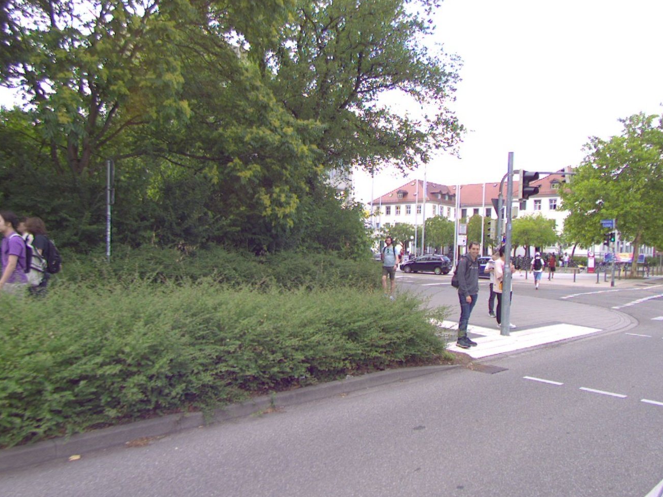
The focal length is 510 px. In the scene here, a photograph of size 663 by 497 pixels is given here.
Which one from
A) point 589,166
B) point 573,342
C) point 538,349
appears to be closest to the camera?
point 538,349

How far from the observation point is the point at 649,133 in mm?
40969

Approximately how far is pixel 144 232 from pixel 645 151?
35.0m

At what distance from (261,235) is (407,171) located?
53.7 feet

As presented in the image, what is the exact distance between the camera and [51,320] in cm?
413

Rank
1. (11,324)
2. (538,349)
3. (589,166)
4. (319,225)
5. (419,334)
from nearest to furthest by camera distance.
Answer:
(11,324)
(419,334)
(538,349)
(319,225)
(589,166)

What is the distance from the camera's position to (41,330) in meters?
4.15

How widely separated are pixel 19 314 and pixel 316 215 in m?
12.2

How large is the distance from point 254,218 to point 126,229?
457cm

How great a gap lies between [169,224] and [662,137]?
36.4 m

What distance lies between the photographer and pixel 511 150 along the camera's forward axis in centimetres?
1014

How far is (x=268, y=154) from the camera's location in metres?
15.4

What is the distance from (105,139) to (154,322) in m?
12.0

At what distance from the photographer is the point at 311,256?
14.6 m

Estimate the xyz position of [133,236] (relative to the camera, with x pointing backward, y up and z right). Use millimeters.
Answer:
(-12017, 285, -4767)

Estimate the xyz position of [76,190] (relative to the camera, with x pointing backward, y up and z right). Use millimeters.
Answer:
(-11625, 1298, -5967)

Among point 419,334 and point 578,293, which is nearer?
point 419,334

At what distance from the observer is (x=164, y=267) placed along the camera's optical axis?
11191 mm

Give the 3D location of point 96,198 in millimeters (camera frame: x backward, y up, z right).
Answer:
(-11308, 1095, -5334)

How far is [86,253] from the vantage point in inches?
428

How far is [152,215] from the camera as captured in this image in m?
12.8

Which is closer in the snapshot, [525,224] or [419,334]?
[419,334]

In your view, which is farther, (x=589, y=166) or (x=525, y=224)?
(x=525, y=224)
